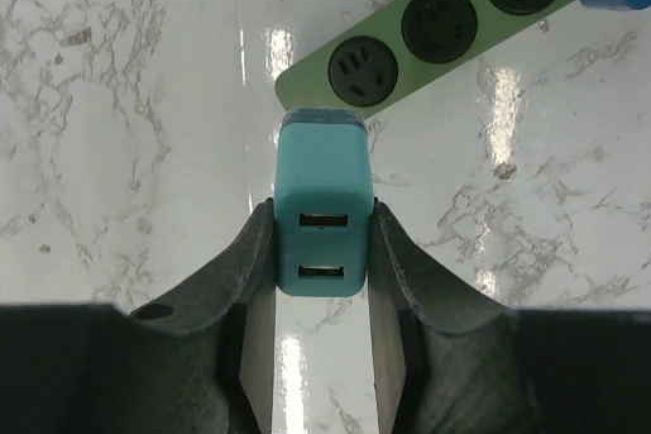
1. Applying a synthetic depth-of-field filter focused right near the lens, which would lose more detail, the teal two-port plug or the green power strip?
the green power strip
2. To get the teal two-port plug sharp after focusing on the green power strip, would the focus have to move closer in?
yes
